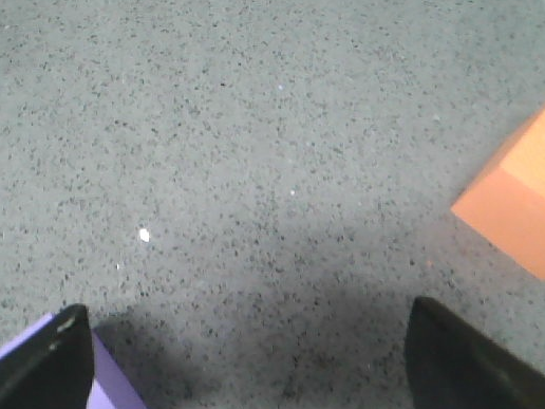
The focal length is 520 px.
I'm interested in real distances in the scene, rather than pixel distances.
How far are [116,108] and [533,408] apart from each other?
273mm

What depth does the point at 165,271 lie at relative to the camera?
0.889 ft

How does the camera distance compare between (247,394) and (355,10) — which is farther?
(355,10)

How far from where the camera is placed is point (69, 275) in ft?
0.877

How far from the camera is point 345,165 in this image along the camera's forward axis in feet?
0.972

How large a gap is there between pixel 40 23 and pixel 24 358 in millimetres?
291

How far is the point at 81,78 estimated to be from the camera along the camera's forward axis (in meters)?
0.305

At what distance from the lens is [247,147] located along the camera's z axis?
11.67 inches

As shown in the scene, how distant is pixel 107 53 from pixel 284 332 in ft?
0.638

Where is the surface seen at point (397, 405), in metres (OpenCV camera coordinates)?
(0.060, 0.097, 0.257)

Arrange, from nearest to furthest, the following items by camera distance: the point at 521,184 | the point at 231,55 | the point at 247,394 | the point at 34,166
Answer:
the point at 521,184, the point at 247,394, the point at 34,166, the point at 231,55

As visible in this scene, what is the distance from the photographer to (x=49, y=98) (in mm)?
299

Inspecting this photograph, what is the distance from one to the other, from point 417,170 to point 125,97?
0.174 metres

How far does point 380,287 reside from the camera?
0.901 feet

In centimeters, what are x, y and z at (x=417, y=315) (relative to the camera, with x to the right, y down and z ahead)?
(2.8, 2.2, 10.4)

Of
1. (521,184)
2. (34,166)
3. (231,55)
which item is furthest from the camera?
(231,55)

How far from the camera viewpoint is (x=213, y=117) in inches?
11.86

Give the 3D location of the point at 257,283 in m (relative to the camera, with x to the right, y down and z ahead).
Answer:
(-0.008, 0.041, 0.271)

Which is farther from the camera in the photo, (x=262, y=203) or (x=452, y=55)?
(x=452, y=55)

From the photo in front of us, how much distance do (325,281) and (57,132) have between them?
172mm

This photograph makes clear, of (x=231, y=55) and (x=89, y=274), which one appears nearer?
(x=89, y=274)

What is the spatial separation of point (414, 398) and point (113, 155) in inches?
9.04

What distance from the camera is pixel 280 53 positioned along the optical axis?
12.51 inches
